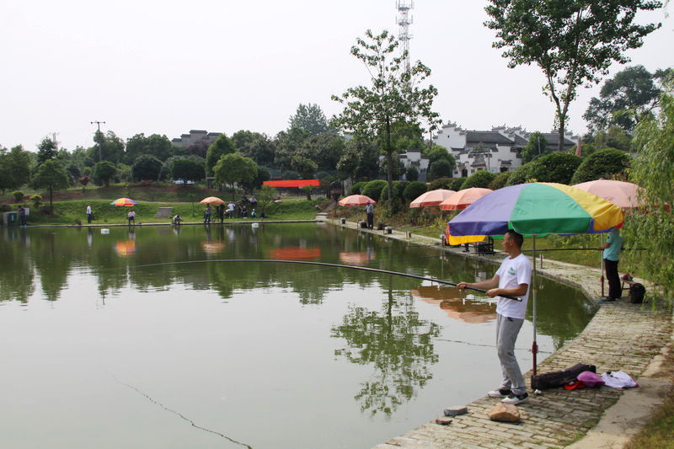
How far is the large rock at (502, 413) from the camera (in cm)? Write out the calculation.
Endpoints: (488, 412), (520, 414)
True size ≈ 29.5 cm
Size in pixels = √((520 − 488)² + (414 − 412)²) = 32 px
Focal length ≈ 550 px
Depth = focal length × true size ÷ size in pixels = 550 × 29.5 ÷ 32 = 507.0 cm
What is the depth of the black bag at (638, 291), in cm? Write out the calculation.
Endpoints: (637, 282), (637, 304)
True size ≈ 38.3 cm
Size in pixels = 304 − 282 = 22 px
Depth = focal length × true size ÷ size in pixels = 550 × 38.3 ÷ 22 = 957.5 cm
